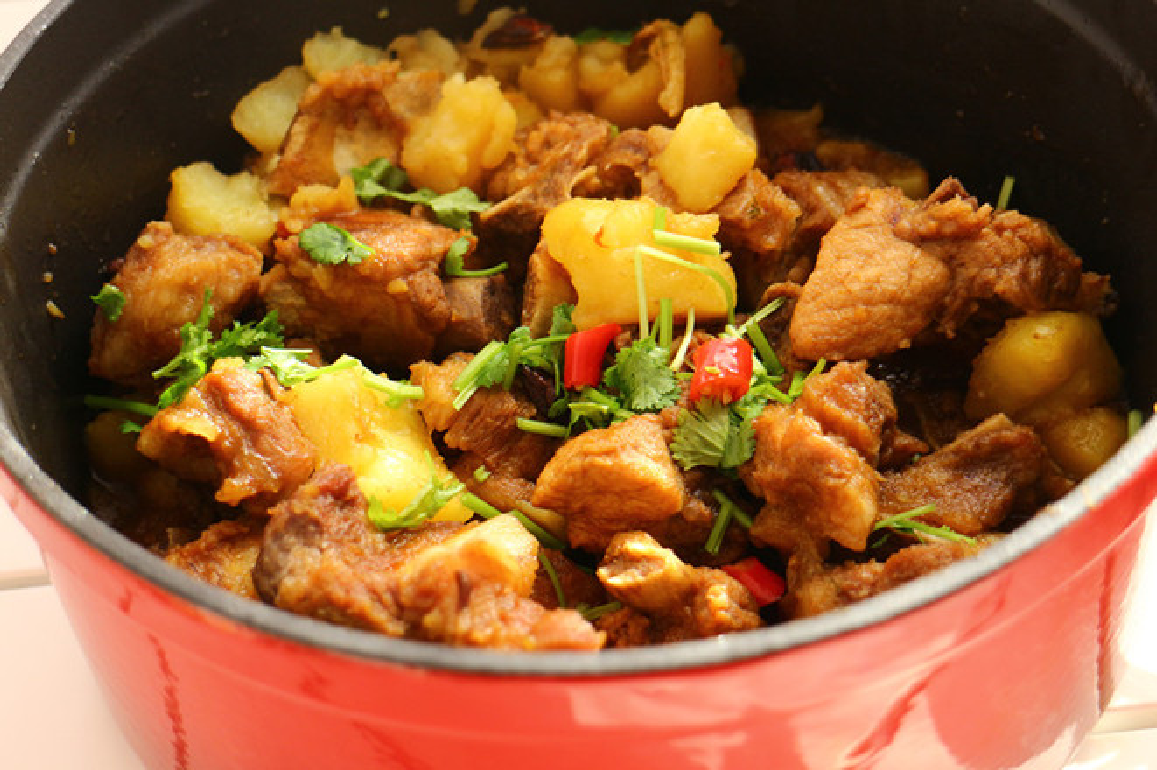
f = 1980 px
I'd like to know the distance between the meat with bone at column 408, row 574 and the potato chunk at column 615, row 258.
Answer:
Taking depth into account, the meat with bone at column 408, row 574 and the potato chunk at column 615, row 258 are 94 mm apart.
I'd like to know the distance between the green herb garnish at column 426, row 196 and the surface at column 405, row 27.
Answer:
Taking depth into account, the green herb garnish at column 426, row 196 and the surface at column 405, row 27 are 52 mm apart.
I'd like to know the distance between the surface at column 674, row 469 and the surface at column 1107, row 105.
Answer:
Taking depth into account, the surface at column 674, row 469 and the surface at column 1107, row 105 are 129 mm apart.
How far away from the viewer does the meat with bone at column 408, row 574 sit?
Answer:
The range from the camera to the meat with bone at column 408, row 574 is 349 mm.
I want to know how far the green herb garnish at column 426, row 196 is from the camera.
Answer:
The z-distance from the camera to the green herb garnish at column 426, row 196 is 450 mm.
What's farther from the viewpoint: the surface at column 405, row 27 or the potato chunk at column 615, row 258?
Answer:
Given the surface at column 405, row 27 and the potato chunk at column 615, row 258, the farther one from the lens is the surface at column 405, row 27.
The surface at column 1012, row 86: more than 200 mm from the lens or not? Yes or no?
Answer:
yes
